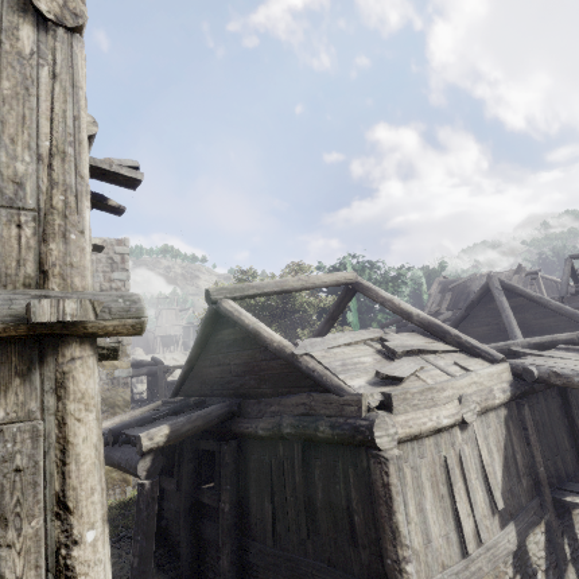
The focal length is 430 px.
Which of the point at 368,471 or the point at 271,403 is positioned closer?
the point at 368,471

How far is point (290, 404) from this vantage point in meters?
9.18

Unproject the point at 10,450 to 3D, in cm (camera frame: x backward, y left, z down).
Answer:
(-264, 158, 90)

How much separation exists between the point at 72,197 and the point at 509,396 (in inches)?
389

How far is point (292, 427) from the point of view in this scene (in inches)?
349

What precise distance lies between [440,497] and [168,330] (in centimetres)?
5928

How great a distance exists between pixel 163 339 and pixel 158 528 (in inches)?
2443

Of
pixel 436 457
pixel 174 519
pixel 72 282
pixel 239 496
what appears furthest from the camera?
pixel 174 519

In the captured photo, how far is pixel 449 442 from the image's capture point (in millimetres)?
8410

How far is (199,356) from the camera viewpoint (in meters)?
12.5

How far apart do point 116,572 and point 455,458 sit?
9.68 m

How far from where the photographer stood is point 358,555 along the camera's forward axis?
294 inches

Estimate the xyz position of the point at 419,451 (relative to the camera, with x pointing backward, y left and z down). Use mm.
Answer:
(-7866, -2337, 2849)

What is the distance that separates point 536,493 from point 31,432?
1069 centimetres

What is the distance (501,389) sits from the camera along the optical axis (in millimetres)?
9723

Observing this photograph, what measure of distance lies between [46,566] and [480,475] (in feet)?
26.9

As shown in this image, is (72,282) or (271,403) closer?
(72,282)

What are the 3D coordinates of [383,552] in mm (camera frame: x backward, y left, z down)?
(-6973, -1465, 4009)

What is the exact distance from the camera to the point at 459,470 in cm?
839

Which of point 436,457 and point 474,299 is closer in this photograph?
point 436,457

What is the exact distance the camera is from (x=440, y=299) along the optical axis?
32425 millimetres

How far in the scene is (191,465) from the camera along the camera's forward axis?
1212 cm

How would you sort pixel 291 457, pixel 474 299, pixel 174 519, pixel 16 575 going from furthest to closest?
pixel 474 299 → pixel 174 519 → pixel 291 457 → pixel 16 575
